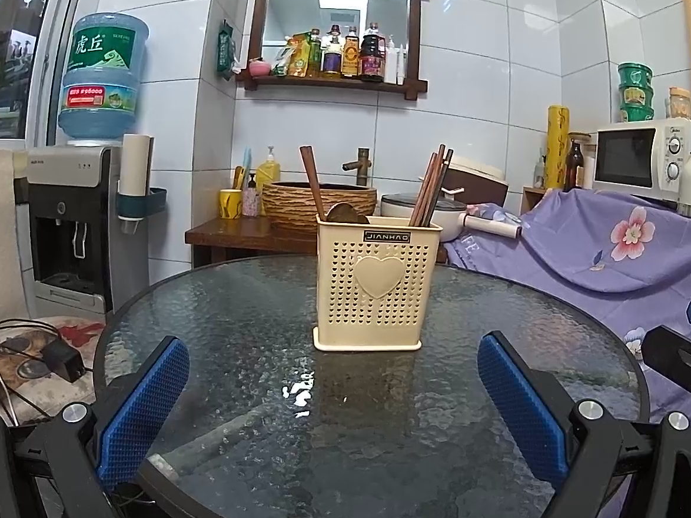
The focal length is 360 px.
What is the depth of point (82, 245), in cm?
84.2
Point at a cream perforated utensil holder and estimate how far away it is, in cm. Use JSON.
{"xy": [374, 284], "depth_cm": 40.3}
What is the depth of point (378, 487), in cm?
21.2
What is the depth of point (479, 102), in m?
1.403
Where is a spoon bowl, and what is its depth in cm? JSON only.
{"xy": [344, 212], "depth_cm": 42.9}
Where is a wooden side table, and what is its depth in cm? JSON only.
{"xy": [247, 233], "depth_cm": 106.5}
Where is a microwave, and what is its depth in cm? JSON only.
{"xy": [641, 157], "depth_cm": 80.9}
